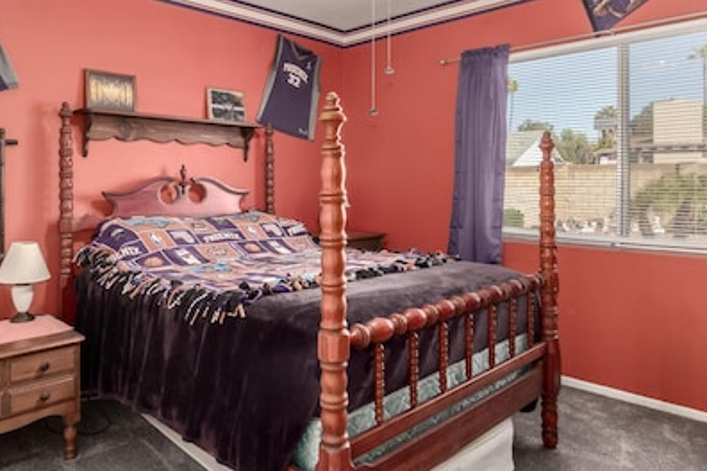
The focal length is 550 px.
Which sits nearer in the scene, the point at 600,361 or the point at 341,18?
the point at 600,361

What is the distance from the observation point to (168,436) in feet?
9.30

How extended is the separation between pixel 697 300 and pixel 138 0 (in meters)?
3.87

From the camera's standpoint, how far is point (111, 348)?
2837 mm

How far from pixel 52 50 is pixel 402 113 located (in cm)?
257

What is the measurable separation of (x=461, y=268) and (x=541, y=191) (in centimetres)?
58

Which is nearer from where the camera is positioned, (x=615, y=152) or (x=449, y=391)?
(x=449, y=391)

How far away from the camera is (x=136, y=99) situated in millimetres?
3508

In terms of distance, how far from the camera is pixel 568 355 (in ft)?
12.3

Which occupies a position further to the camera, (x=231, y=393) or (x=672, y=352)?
(x=672, y=352)

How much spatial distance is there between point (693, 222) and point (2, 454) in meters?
3.81

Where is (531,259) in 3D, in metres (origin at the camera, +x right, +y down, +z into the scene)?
(1.21, 0.15, 3.84)

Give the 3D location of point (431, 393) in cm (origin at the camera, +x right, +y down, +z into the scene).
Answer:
(29, 58, 214)

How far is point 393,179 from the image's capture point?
459cm

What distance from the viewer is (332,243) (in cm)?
159

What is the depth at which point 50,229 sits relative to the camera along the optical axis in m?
3.19

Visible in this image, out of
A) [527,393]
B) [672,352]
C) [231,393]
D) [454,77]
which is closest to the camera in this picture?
[231,393]

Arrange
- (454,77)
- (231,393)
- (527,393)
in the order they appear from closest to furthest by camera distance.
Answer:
(231,393), (527,393), (454,77)

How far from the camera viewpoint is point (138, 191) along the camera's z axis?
3500 mm

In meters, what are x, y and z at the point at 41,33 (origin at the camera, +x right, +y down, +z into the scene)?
(-1.84, -1.19, 3.06)

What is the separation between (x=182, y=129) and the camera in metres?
3.74

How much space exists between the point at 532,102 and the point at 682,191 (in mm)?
1098

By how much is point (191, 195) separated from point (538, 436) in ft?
8.64
